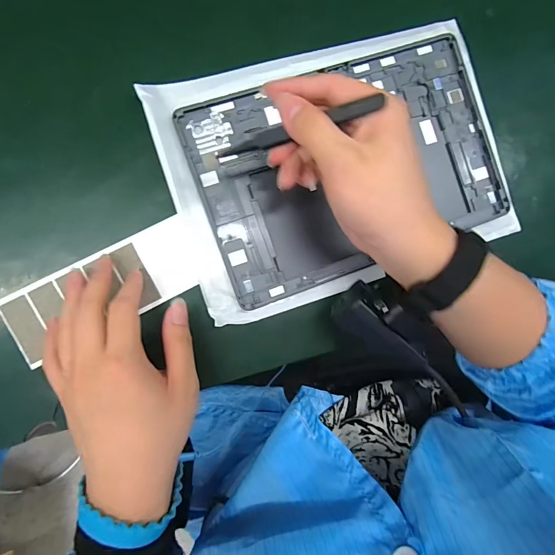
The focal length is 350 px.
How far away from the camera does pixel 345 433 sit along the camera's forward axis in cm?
31.0

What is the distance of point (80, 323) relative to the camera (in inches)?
9.36

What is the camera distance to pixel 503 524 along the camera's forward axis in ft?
0.602

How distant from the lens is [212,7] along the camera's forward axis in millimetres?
312

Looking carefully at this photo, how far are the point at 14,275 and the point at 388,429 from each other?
0.323 meters

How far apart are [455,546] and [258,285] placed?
0.199 metres

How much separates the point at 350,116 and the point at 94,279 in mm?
205

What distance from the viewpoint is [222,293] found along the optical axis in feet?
0.935

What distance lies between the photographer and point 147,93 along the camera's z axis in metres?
0.269

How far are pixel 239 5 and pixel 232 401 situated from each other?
0.396 meters

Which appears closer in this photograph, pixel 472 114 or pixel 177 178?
pixel 177 178

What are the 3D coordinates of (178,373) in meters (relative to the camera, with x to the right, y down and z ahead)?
(-0.066, 0.064, 0.240)

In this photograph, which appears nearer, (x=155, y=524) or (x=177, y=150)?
(x=155, y=524)

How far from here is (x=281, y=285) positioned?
0.956 feet

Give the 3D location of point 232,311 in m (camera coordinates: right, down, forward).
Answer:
(-0.036, 0.027, 0.286)

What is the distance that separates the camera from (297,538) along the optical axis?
0.672 feet

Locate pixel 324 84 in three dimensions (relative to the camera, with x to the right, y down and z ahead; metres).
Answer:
(0.028, -0.116, 0.211)

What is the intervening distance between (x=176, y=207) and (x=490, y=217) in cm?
27.5

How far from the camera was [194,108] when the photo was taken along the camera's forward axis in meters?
0.279

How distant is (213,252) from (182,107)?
4.54 inches

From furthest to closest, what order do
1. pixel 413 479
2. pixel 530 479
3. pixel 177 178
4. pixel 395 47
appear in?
pixel 395 47, pixel 177 178, pixel 413 479, pixel 530 479

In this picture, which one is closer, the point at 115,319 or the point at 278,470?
the point at 115,319

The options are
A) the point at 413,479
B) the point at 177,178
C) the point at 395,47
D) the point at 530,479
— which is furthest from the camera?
the point at 395,47
